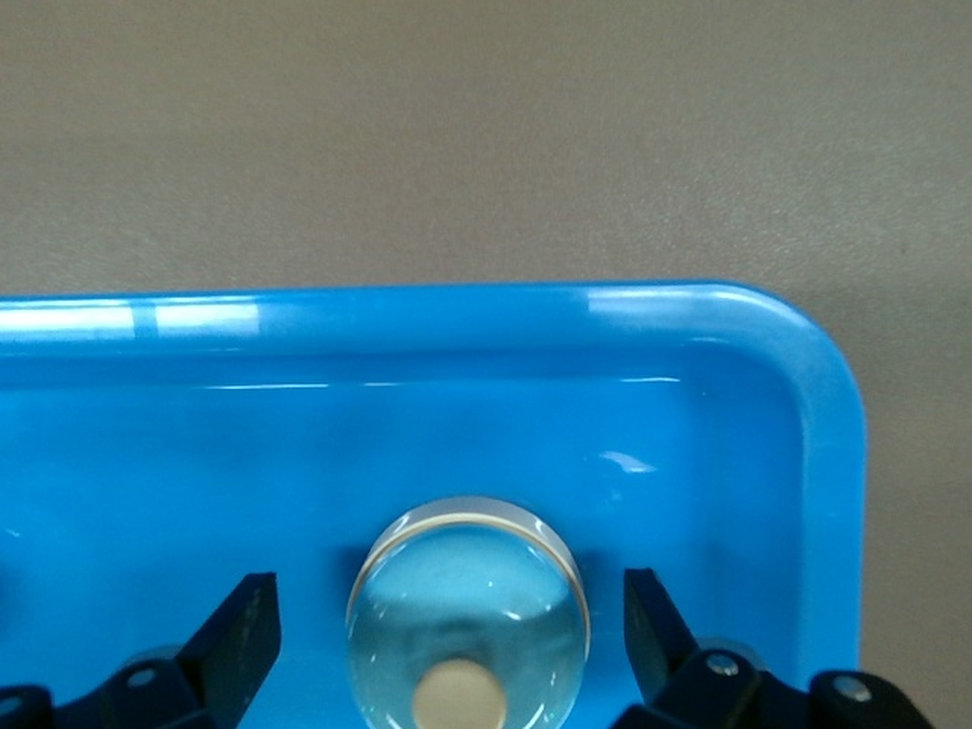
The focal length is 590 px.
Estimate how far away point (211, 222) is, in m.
0.16
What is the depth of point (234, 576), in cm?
16.6
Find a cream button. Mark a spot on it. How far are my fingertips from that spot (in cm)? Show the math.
Where the fingertips would meet: at (450, 580), depth ≈ 16.4 cm
Cream button: at (457, 697), depth ≈ 12.5 cm
Forward = object depth − fingertip depth = 12.5 − 16.4 = -3.9 cm
Right of the fingertips ≈ 0.4 cm
Down from the fingertips ≈ 1.1 cm
Distance = √(forward² + right² + down²) = √((-3.9)² + 0.4² + 1.1²) = 4.1 cm
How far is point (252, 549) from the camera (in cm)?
16.5
